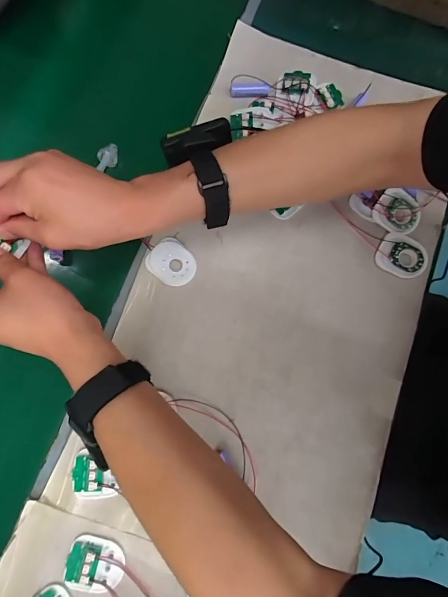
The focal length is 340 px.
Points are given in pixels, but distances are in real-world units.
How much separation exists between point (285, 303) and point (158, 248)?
16.5 cm

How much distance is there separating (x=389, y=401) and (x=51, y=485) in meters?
0.378

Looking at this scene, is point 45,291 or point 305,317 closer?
point 45,291

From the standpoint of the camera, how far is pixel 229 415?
384mm

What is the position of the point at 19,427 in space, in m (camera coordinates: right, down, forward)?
(-0.307, 0.194, 0.519)

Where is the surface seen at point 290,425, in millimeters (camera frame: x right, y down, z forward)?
(75, 142, 386)

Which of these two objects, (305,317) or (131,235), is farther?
(305,317)

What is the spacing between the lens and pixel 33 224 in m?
0.287

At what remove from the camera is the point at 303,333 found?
40.6 centimetres

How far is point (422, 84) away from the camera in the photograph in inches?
18.42

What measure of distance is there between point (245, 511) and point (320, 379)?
19.4cm

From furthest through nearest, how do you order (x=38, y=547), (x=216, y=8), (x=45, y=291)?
(x=216, y=8) → (x=38, y=547) → (x=45, y=291)

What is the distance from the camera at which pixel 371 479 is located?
37.5cm

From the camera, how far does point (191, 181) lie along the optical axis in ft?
0.967

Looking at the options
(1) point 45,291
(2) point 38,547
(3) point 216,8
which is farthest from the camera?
(3) point 216,8

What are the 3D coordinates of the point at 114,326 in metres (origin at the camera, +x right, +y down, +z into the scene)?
(-0.125, 0.032, 0.392)

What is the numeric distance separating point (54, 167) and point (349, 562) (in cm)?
47.0

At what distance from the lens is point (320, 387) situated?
392 millimetres

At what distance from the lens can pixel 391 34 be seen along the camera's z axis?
0.485 m

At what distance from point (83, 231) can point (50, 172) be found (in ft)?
0.161

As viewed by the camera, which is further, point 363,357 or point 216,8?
point 216,8

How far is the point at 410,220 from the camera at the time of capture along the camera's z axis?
42.2 centimetres

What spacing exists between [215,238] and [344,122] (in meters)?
0.180
